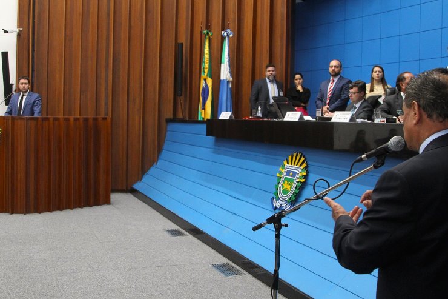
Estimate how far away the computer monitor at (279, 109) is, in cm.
430.9
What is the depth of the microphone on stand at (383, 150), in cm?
142.2
